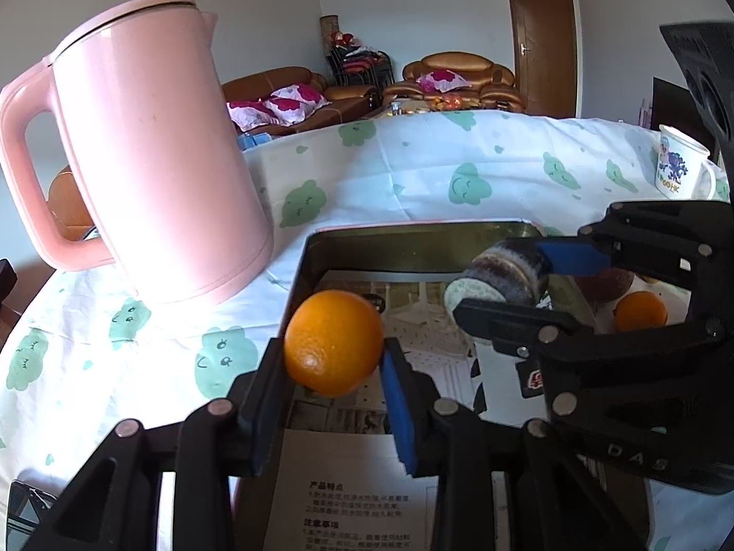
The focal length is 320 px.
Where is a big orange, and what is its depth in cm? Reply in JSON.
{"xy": [334, 332], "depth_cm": 10.2}
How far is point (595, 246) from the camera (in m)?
0.100
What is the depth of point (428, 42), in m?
3.196
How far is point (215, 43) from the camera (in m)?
2.269
